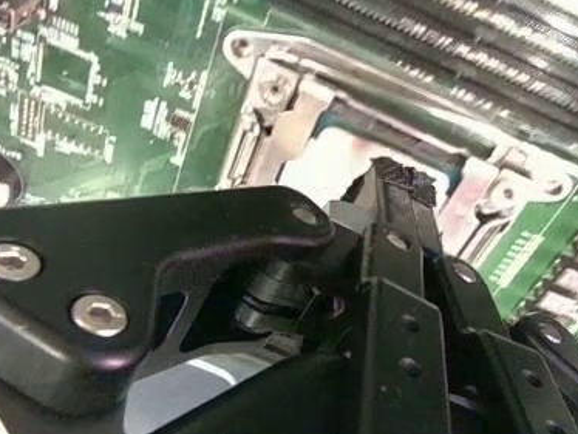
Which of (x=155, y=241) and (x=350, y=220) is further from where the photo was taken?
(x=350, y=220)

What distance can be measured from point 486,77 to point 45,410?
12.7 cm

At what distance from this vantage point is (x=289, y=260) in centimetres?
10.4

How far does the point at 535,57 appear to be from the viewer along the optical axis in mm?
147

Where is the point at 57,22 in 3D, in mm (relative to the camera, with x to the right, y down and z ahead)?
(-62, -53, 174)

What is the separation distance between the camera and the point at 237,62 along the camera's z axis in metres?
0.166

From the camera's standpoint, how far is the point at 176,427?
0.223 ft

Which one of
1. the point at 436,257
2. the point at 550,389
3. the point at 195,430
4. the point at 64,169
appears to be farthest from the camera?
the point at 64,169

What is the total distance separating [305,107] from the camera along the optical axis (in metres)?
0.164

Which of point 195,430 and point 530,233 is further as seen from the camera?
point 530,233

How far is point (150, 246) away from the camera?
0.281 ft

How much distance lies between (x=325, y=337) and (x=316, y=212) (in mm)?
23

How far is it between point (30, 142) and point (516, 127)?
0.480 feet

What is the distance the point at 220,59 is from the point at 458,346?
104 millimetres

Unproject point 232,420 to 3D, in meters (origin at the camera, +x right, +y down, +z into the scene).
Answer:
(-0.006, 0.023, 0.070)

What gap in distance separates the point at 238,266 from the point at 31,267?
38mm

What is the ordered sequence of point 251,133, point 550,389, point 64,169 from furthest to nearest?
point 64,169, point 251,133, point 550,389

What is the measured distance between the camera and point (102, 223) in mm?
86

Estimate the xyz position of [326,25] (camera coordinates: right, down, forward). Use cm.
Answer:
(1.0, -4.8, 15.5)

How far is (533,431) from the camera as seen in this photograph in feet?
0.254

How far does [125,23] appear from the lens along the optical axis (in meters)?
0.169

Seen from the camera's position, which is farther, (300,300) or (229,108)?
(229,108)
